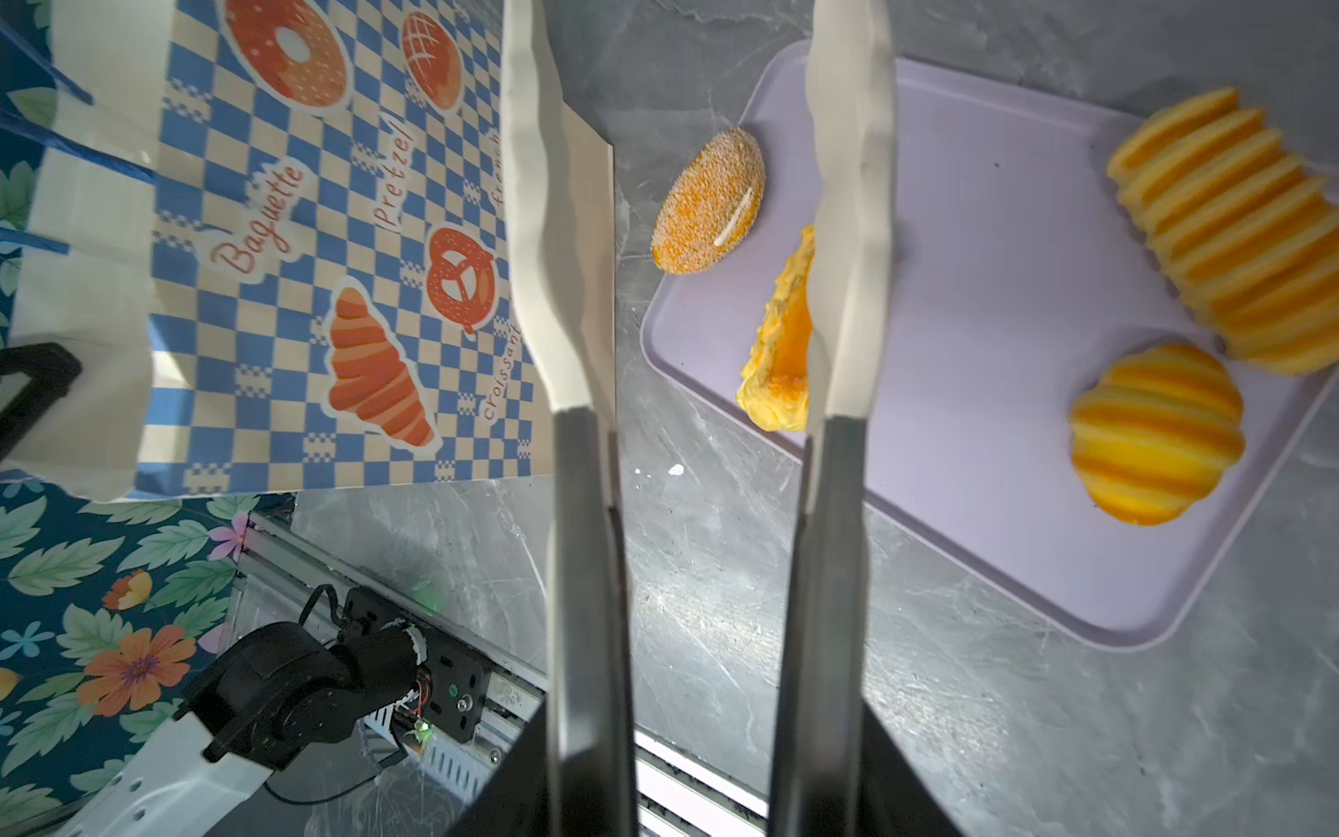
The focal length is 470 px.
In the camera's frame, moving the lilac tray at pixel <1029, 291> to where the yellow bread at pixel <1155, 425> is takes 0.017 m to the right, 0.077 m down and 0.066 m back.
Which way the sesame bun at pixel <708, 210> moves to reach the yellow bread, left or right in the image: right.
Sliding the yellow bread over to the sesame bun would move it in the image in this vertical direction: up.
